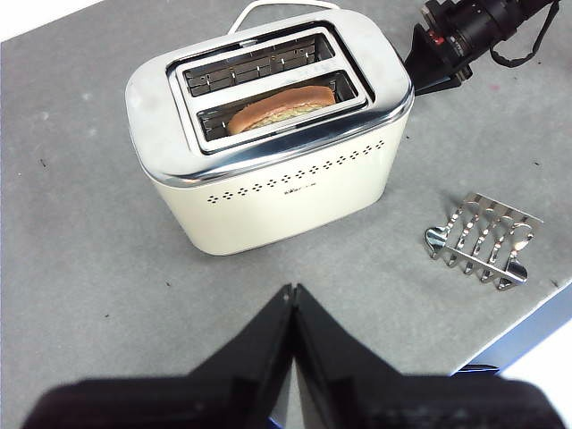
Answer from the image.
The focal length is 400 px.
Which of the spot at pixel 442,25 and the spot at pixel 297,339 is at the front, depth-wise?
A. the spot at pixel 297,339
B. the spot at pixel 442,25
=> A
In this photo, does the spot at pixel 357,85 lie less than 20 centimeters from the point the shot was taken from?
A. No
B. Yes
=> A
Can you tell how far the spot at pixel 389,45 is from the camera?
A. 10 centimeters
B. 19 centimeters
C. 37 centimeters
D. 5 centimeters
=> C
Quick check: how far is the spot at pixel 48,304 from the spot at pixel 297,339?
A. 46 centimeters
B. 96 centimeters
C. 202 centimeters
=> A
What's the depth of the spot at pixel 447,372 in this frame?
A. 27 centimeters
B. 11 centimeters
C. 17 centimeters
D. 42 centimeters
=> D
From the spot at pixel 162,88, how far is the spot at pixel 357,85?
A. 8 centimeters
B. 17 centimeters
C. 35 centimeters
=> B
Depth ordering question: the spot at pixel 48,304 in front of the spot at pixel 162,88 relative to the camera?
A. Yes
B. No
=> B
